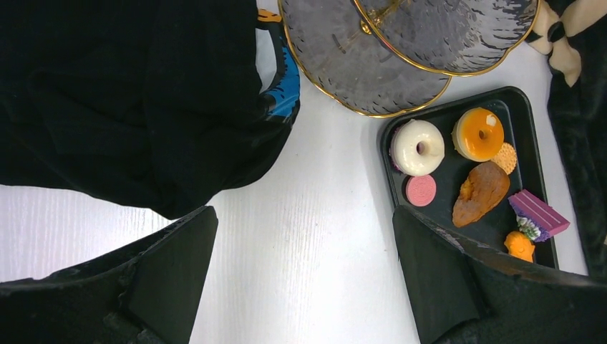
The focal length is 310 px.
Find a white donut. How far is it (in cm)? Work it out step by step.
Position in the image: (418, 143)
Endpoints: (417, 120), (417, 175)
Size in pixels = 175 - 120 = 55 px
Actual size ≈ 6.7 cm
Distance from the camera = focal length * actual size / size in pixels = 310 * 6.7 / 55 = 37.8 cm
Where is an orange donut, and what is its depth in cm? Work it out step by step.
Position in the image: (477, 134)
Endpoints: (467, 157), (490, 111)
Size in pixels = sqrt((490 - 467)^2 + (157 - 111)^2) = 51 px
Actual size ≈ 6.8 cm
Distance from the camera = focal length * actual size / size in pixels = 310 * 6.8 / 51 = 41.3 cm
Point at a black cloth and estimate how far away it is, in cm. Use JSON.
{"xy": [132, 128], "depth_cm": 26.9}
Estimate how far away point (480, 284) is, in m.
0.075
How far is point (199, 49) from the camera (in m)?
0.247
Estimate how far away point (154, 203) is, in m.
0.283
